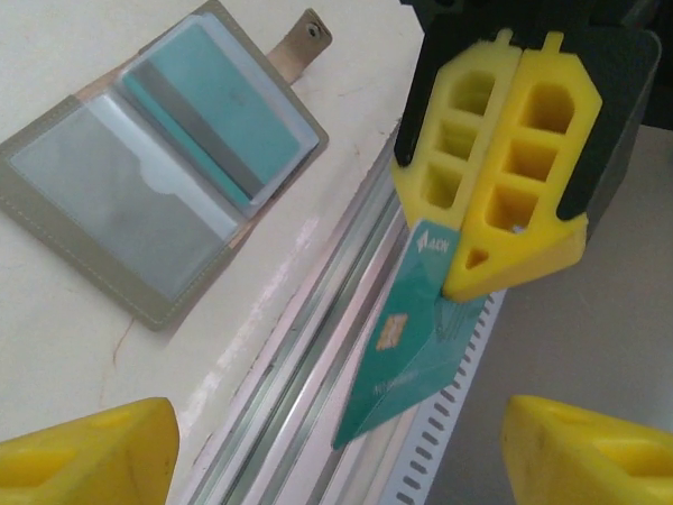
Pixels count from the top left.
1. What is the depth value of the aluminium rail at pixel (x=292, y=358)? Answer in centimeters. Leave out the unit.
25.8
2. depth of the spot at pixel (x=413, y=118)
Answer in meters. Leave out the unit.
0.116
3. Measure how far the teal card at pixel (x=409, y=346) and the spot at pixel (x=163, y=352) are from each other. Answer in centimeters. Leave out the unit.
15.6
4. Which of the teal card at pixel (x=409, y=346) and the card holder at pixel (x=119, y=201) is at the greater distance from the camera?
card holder
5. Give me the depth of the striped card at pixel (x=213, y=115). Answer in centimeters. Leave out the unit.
23.4
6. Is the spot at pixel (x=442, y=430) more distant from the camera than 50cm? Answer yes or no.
No.
